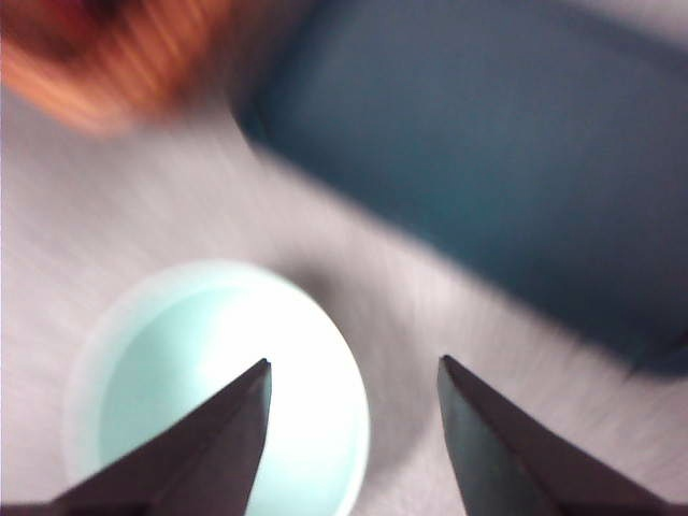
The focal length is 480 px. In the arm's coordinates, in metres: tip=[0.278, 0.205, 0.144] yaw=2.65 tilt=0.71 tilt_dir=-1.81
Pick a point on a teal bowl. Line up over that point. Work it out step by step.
Teal bowl: at (201, 321)
Going straight down, the gripper lands at: (403, 392)
Error right in the picture ≈ -0.089 m
Error up in the picture ≈ 0.029 m
Picture right, in the arm's axes = (cos(yaw), sin(yaw)) = (cos(2.65), sin(2.65)) = (-0.882, 0.472)
Picture up, in the arm's axes = (-sin(yaw), cos(yaw)) = (-0.472, -0.882)
Move = error right × picture right + error up × picture up = -0.089 × (-0.882, 0.472) + 0.029 × (-0.472, -0.882) = (0.065, -0.068) m
Goal = tip + move = (0.278, 0.205) + (0.065, -0.068) = (0.343, 0.137) m
Length of the move = √(0.065² + (-0.068)²) = 0.094 m
Lined up already (within 0.02 m)? 0.094 ≥ 0.02, so no
